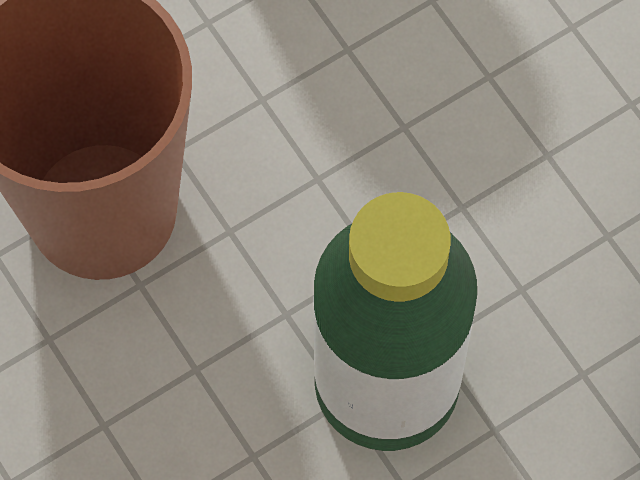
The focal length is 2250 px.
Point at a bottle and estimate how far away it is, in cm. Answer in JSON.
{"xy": [392, 323], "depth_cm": 68.0}
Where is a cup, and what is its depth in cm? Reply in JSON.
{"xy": [92, 126], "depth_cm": 80.8}
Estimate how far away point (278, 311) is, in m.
0.801
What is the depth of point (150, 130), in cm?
79.5
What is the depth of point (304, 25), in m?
0.842
